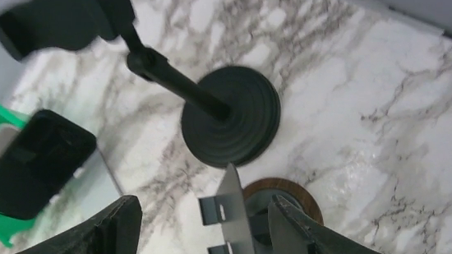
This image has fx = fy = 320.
remaining end effector advance to the dark phone seen at (43,156): 0.151 metres
the dark phone seen at (43,156) sideways correction: left by 0.181 metres
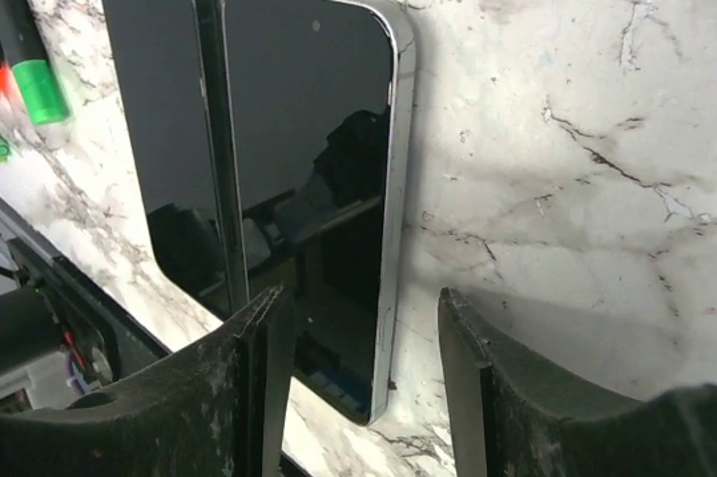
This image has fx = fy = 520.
remaining end effector advance to the phone seen at (319,63): 0.043 metres
the phone seen at (319,63) sideways correction: left by 0.011 metres
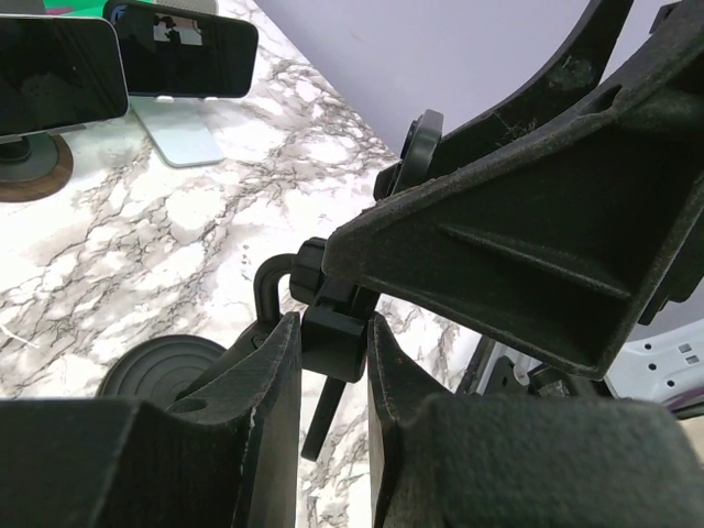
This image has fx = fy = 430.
remaining end effector advance to the round-based phone stand seen at (35,162): 0.200 metres
the round-based phone stand seen at (35,162) sideways correction: left by 0.246 metres
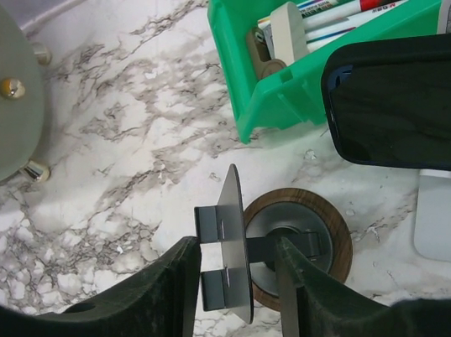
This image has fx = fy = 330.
remaining end effector advance to the green bin seen at (280,101): 0.098 metres
the phone seen at (424,102) sideways correction: right by 0.080 metres
